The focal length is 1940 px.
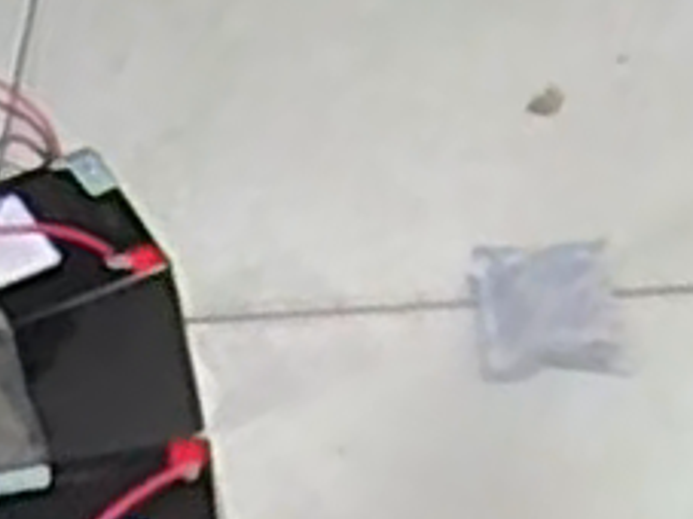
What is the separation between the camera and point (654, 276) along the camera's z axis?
88.0cm

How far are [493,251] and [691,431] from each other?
138mm

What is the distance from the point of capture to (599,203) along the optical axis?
36.59 inches

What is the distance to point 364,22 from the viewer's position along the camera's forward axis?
3.435 feet

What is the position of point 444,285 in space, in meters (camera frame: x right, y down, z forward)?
(0.046, 0.012, 0.903)

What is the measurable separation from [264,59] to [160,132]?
0.076 meters

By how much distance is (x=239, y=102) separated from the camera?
39.54 inches

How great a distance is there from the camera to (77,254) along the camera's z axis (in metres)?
0.783

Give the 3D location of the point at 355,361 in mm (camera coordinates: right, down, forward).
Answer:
(4, 46, 874)

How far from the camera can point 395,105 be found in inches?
39.02

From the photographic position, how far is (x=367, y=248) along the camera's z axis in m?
0.919

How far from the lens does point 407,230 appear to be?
92.6cm

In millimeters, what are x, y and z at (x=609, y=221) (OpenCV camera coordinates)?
(125, -18, 919)

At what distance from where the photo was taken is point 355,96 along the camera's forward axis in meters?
0.999

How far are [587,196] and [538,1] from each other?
0.532ft

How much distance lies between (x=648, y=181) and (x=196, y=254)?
0.220 m

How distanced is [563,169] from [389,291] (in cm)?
11.5

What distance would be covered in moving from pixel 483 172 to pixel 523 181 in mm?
21
